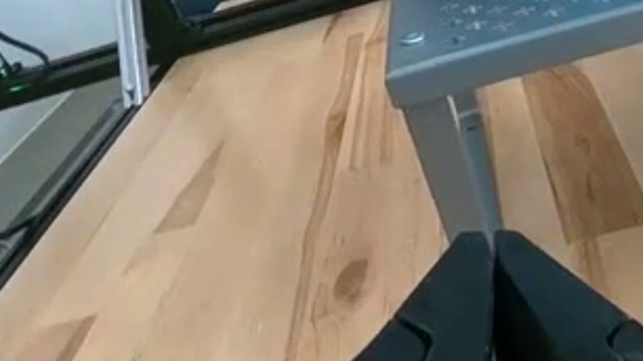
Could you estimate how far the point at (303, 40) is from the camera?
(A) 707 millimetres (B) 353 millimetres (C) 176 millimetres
(A) 707 millimetres
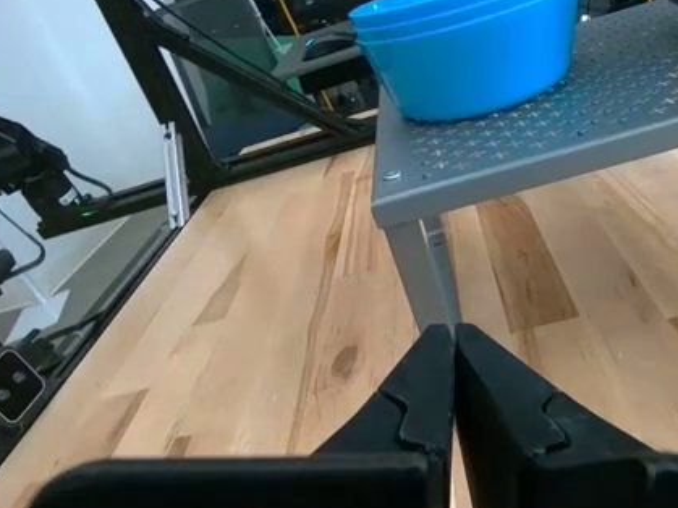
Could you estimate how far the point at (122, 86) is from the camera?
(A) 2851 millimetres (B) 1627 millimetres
(A) 2851 millimetres
